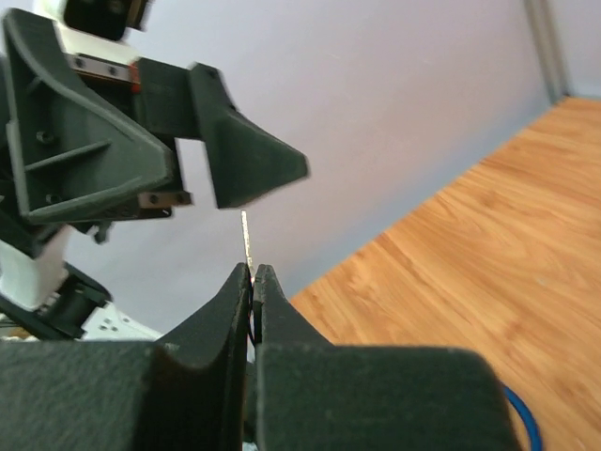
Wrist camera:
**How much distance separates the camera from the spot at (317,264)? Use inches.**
~33.2in

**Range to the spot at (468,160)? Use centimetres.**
~84.7cm

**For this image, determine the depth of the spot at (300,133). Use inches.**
~28.4in

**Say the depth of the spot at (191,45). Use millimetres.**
~611mm

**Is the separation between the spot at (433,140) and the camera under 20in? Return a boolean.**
false

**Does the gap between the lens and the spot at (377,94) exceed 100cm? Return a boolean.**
false

